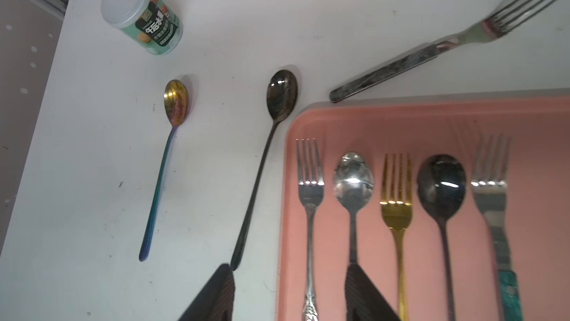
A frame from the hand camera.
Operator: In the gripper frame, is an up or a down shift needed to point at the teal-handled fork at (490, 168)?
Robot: down
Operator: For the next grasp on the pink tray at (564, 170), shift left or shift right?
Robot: right
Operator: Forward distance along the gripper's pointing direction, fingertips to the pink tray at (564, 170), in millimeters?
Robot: 105
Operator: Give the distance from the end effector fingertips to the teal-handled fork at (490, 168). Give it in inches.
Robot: 8.5
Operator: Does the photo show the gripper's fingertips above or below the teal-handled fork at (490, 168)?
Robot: below
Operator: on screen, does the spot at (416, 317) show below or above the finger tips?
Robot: below
